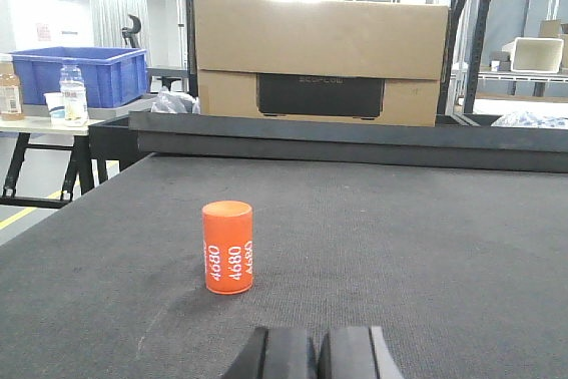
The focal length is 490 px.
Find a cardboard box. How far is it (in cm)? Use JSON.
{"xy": [319, 60], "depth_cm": 92.1}
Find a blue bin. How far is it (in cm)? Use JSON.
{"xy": [107, 78], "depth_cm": 151.4}
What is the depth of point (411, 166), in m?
0.96
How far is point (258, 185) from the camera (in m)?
0.81
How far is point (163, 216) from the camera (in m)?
0.66
